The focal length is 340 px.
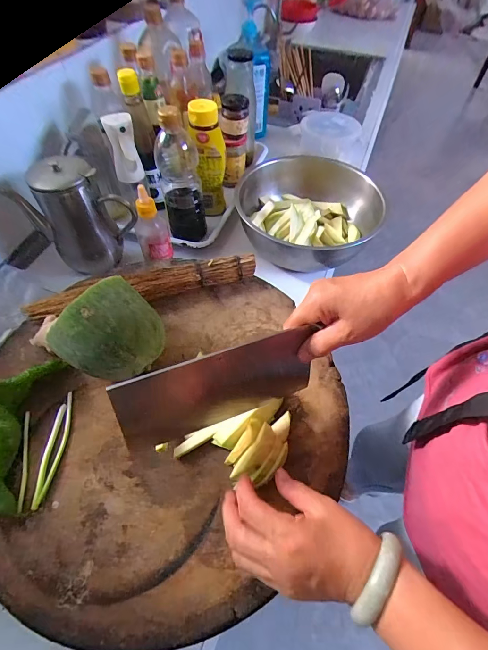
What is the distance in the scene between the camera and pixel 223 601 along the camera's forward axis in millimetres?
318

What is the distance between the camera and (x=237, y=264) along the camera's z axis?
1.681 ft

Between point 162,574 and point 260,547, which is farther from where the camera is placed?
point 162,574

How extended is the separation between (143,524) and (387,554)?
237 millimetres

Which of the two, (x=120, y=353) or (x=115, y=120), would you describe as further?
(x=115, y=120)

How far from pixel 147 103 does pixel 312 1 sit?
104.1 cm

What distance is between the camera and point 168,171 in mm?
619

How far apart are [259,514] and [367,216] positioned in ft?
1.982

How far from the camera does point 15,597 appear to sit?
314 millimetres

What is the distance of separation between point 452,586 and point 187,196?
65.1 centimetres

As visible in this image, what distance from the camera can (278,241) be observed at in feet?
1.950

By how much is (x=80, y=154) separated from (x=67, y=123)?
11.8cm

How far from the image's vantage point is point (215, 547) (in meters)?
0.345

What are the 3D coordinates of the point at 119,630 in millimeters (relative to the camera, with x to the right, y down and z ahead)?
(-112, 275, 307)

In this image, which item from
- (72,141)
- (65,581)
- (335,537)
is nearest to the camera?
(335,537)

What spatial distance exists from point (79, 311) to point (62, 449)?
0.167 metres

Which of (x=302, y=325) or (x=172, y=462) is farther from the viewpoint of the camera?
(x=172, y=462)

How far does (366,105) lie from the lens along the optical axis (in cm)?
107.0

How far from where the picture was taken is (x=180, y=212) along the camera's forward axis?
0.679 metres

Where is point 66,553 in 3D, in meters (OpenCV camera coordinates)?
(-0.176, 0.226, 0.337)

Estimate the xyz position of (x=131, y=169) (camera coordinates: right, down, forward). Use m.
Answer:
(-0.207, -0.288, 0.627)

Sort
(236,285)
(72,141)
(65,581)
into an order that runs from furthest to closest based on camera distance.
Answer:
(72,141), (236,285), (65,581)

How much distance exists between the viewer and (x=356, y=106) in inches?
41.12
